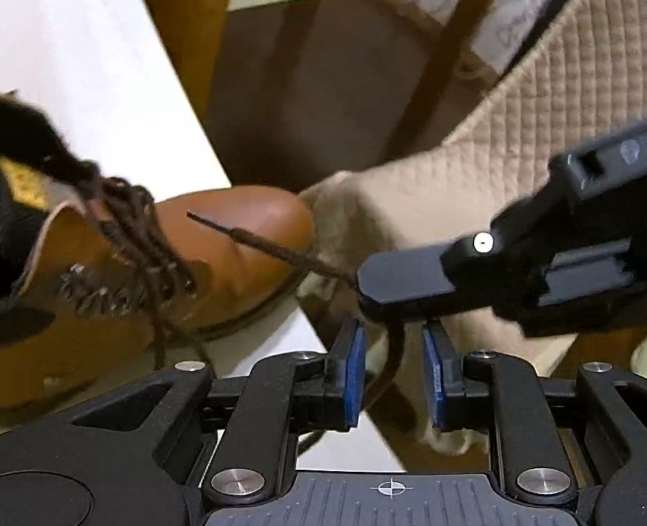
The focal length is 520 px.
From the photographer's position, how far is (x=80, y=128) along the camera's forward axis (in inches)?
15.99

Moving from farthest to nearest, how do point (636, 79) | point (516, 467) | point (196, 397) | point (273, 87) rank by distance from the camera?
point (273, 87) → point (636, 79) → point (196, 397) → point (516, 467)

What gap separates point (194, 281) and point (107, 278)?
0.078m

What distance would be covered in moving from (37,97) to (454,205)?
61.8 centimetres

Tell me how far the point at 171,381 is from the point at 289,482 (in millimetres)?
36

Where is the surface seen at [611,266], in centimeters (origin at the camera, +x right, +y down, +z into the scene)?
(10.6, 0.3, 17.3)

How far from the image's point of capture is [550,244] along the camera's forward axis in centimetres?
14.7

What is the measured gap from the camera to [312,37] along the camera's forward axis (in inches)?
66.24

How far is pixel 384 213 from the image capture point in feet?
2.468

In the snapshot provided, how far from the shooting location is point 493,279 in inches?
6.29

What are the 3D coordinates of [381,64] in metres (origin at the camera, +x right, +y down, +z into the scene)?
(0.191, -0.681, 1.695)

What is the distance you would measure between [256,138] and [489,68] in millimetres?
728

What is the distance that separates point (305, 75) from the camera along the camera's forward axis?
5.106 feet

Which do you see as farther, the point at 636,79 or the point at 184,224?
the point at 636,79

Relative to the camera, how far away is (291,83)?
4.985 ft

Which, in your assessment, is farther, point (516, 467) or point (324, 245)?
point (324, 245)

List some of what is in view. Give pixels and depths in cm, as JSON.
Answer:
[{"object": "boot", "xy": [63, 261], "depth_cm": 16.2}, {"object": "white table", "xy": [41, 53], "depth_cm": 43.8}]

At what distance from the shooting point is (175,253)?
25.8 centimetres
